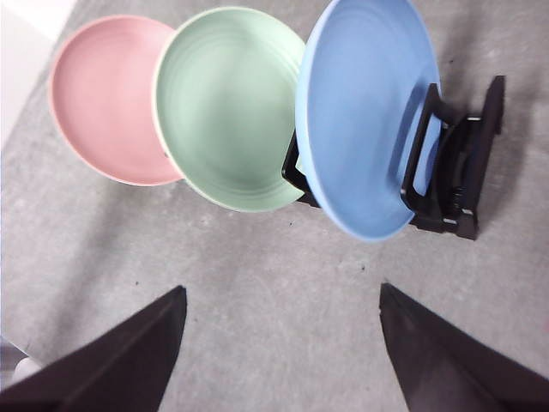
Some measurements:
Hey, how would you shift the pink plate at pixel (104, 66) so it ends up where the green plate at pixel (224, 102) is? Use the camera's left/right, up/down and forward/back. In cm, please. 15.5 centimeters right, 6.3 centimeters down, 7.6 centimeters back
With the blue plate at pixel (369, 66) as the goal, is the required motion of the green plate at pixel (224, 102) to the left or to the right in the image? Right
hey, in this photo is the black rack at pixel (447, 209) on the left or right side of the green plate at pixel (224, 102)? Right
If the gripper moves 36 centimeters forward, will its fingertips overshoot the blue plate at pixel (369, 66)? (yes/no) Yes
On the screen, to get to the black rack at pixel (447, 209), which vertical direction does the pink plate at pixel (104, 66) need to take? Down
